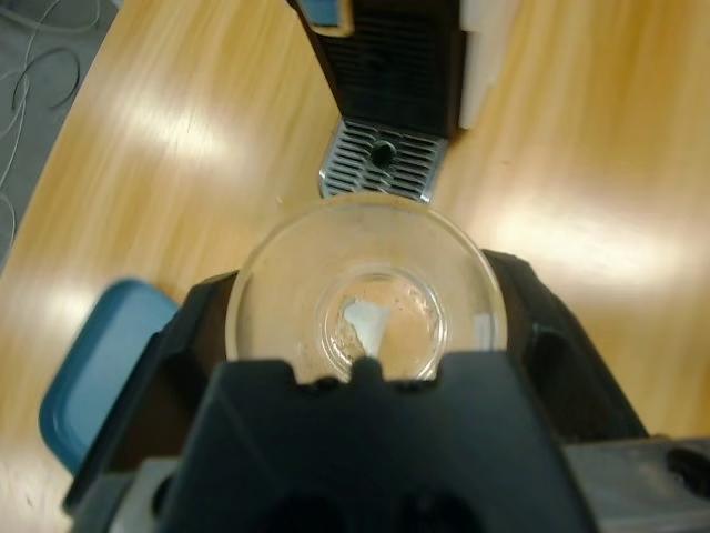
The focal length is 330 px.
Measured in 3D, the distance from point 52,307 to point 676,392 is 51 cm.
Of the two, point 670,446 and point 638,396, the farther is point 638,396.
Ranking point 676,392 and point 99,411 by depth, the farther comes out as point 99,411.
Point 52,307 is at a depth of 31 cm.
In camera coordinates, point 27,381 has a depth of 31 cm.
From the look of it, point 27,418 is 30 cm from the camera.
